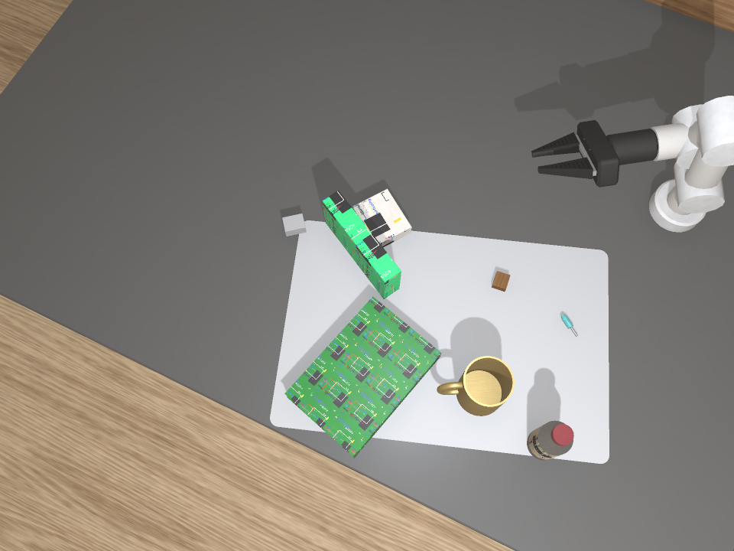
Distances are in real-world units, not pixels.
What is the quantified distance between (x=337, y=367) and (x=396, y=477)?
0.197m

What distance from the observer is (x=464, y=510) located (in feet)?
3.533

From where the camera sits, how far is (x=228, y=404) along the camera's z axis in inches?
44.70

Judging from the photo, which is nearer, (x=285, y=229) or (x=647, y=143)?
(x=647, y=143)

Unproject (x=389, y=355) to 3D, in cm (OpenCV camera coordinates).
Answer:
(3.7, 13.1, 112.7)

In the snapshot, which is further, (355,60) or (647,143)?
(355,60)

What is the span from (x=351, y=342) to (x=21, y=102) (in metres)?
0.812

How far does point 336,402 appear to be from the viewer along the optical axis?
3.614 feet

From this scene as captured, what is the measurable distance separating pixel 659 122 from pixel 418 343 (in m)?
0.648

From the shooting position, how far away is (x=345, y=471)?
1.792 m

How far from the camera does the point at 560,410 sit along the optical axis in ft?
3.698

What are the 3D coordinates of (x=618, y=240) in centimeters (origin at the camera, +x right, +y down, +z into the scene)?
(45.0, -6.2, 122.9)

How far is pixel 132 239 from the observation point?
123.7cm

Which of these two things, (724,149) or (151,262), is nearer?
(724,149)

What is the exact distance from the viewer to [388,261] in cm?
112.0

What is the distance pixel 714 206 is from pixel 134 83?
1.087 m

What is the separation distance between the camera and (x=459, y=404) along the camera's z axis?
1.131m
